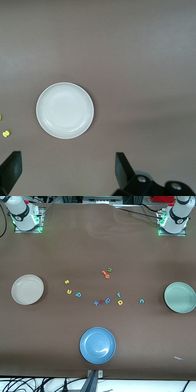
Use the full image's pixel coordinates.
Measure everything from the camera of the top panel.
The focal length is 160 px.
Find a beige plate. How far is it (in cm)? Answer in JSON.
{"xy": [65, 110], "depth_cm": 56.8}
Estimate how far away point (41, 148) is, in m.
0.599
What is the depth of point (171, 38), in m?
0.523
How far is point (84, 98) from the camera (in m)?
0.552
